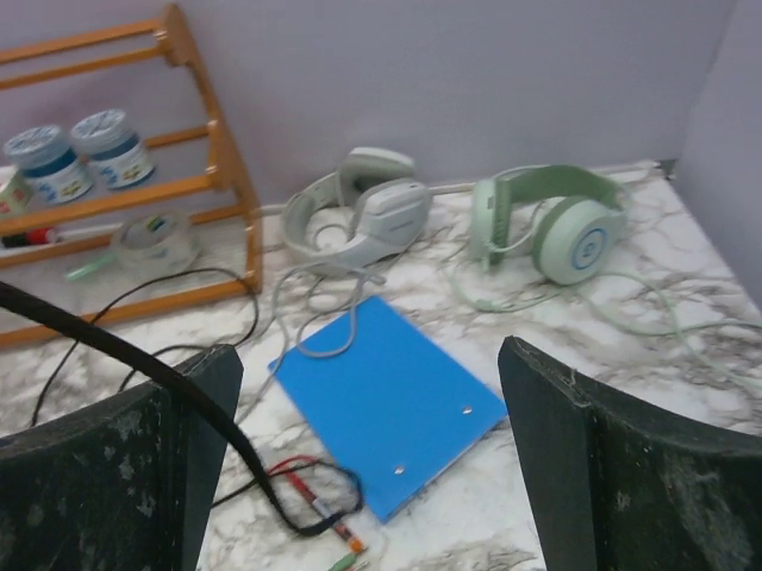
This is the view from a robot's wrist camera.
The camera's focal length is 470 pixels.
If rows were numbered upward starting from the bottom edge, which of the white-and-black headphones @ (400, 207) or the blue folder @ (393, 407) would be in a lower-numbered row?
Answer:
the blue folder
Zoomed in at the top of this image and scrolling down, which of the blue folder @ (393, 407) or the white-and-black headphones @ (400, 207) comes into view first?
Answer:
the white-and-black headphones
